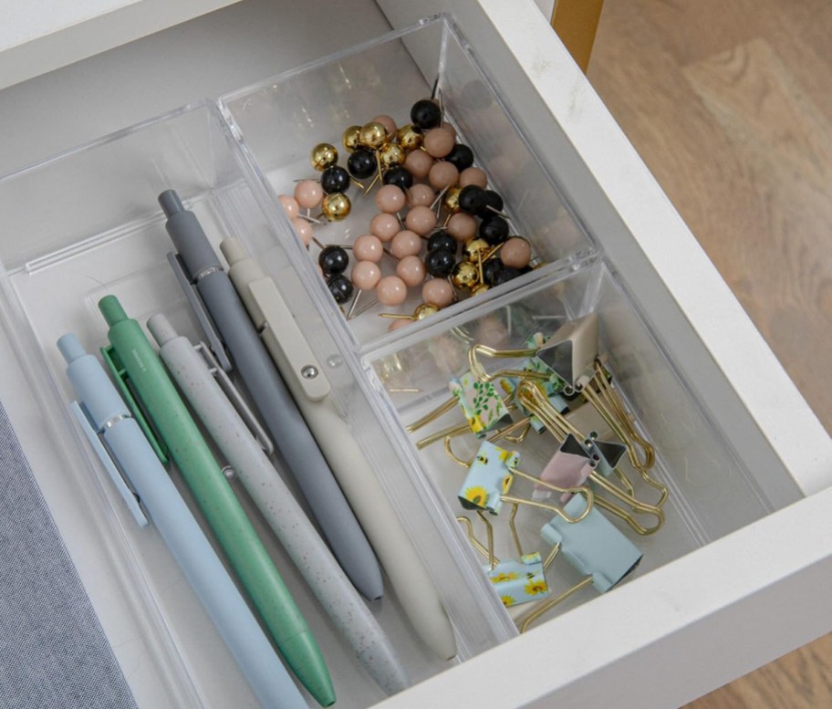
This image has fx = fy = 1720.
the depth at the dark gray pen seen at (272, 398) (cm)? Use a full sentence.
Seen from the camera, the dark gray pen seen at (272, 398) lies at a depth of 49.0 cm.
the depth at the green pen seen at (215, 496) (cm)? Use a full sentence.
Seen from the camera, the green pen seen at (215, 496) lies at a depth of 47.1 cm.
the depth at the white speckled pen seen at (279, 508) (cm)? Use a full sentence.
Seen from the camera, the white speckled pen seen at (279, 508) lies at a depth of 47.3 cm.
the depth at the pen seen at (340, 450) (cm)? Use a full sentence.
Seen from the camera, the pen seen at (340, 450) lies at a depth of 48.6 cm.
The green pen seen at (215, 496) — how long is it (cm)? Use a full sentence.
The length of the green pen seen at (215, 496) is about 12.7 cm.
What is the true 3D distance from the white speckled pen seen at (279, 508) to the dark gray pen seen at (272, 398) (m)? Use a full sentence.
As the crow flies, the white speckled pen seen at (279, 508) to the dark gray pen seen at (272, 398) is 0.035 m.
